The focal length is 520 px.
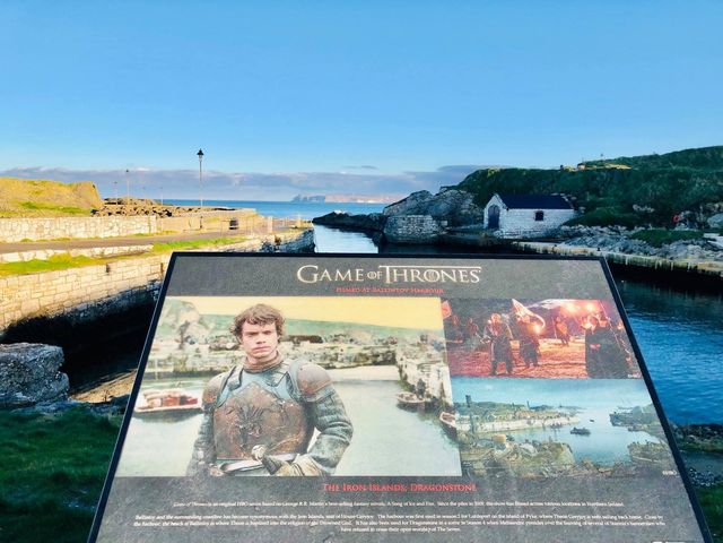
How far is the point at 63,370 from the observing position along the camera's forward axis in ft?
62.6

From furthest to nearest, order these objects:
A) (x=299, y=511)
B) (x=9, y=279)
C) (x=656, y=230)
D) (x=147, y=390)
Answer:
(x=656, y=230), (x=9, y=279), (x=147, y=390), (x=299, y=511)

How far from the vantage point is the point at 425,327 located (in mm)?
5973

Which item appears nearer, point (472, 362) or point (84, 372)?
point (472, 362)

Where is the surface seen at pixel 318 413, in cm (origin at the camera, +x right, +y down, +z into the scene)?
(-44, 145, 532)

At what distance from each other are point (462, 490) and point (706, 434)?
9659mm

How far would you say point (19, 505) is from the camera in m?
6.73

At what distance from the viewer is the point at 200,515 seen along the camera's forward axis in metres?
4.62

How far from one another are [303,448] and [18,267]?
20.5 meters

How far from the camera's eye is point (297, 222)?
174 feet

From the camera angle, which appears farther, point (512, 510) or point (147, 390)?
point (147, 390)

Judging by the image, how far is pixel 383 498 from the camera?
4766 mm

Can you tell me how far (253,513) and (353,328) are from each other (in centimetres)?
216

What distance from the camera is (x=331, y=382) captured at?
5.57 m

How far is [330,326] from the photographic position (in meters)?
5.92

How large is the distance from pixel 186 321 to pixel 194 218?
3759cm

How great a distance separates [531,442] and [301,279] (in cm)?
314

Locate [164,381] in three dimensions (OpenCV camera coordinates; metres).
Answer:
(-2.11, 1.18, 5.58)

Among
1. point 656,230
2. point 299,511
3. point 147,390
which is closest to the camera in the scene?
point 299,511

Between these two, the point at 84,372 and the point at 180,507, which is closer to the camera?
the point at 180,507

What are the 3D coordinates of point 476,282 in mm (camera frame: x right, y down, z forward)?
(1408, 132, 6414)

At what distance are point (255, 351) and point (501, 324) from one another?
2.77 meters

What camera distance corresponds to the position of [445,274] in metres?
6.52
